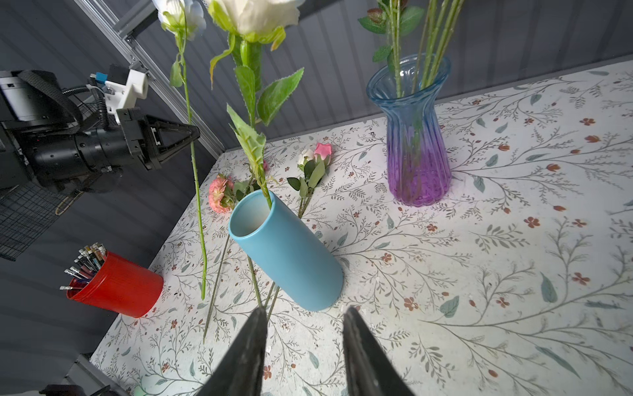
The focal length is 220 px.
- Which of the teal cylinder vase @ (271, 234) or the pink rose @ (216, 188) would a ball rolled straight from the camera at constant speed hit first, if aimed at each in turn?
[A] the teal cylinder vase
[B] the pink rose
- A
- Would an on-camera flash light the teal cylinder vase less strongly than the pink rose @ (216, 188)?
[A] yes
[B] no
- B
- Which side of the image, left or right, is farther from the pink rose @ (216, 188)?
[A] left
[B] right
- B
